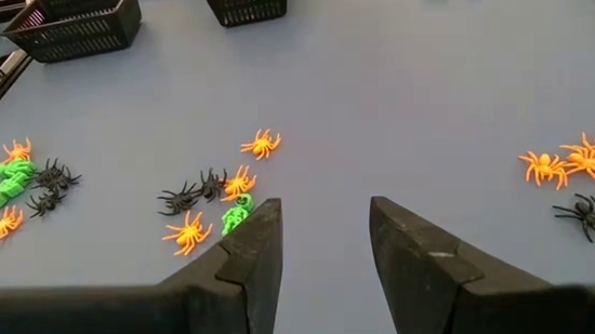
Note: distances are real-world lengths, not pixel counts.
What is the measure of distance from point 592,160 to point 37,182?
0.442m

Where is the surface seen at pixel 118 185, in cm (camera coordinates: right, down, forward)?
(-15.2, 1.6, 29.5)

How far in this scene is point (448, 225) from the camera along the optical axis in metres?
0.228

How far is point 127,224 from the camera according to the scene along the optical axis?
0.266 meters

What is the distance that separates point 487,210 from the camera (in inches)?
9.10

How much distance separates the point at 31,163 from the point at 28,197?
1.55 inches

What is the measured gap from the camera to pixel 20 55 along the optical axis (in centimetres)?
48.7

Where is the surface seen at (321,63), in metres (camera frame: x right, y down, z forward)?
(0.025, -0.109, 0.369)

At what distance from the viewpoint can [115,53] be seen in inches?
18.05

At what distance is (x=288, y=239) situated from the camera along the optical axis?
23.8 centimetres

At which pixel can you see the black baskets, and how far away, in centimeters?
(75,22), 41.7 centimeters

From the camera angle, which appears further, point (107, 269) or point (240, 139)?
point (240, 139)

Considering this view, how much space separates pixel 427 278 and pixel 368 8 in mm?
430

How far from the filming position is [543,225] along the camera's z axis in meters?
0.218

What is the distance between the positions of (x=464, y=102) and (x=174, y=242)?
259mm

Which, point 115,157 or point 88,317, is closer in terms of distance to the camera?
point 88,317

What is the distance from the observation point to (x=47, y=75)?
0.448 meters

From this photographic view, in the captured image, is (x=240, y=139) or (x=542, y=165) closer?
(x=542, y=165)
